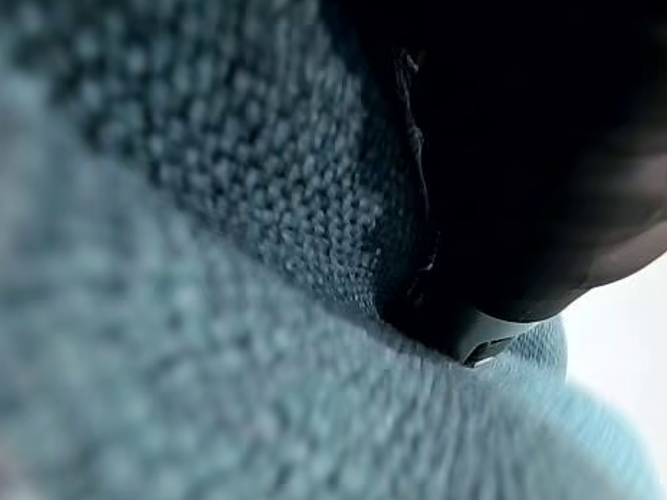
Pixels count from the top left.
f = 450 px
the spot at (335, 479) distance to camera: 5.9 cm
lens-to-spot at (334, 424) distance: 6.3 cm
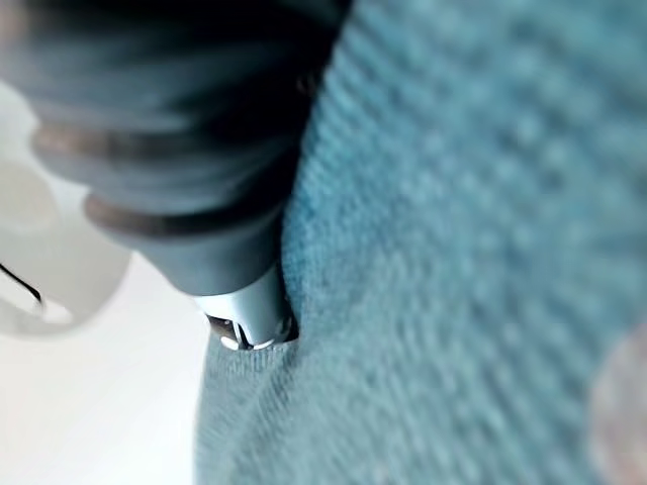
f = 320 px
the spot at (305, 124) distance to camera: 6.6 cm
lens-to-spot at (355, 272) distance: 6.7 cm
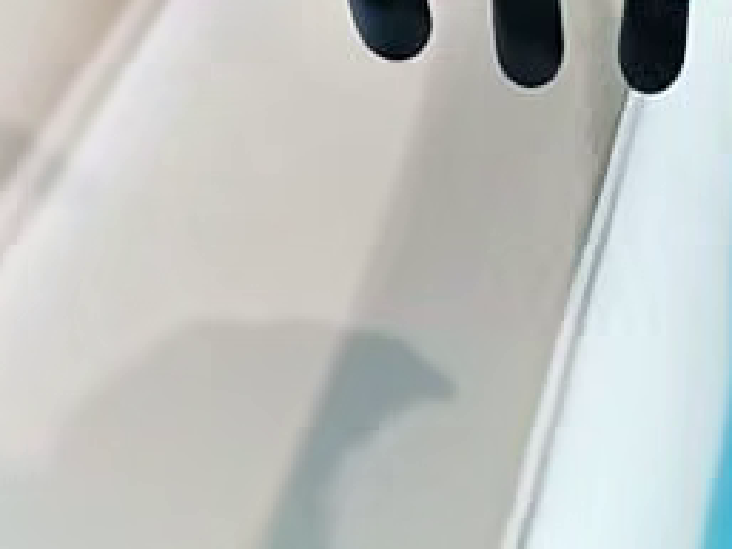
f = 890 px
the spot at (425, 89) distance to camera: 33.2 cm
lens-to-spot at (562, 220) distance: 35.6 cm
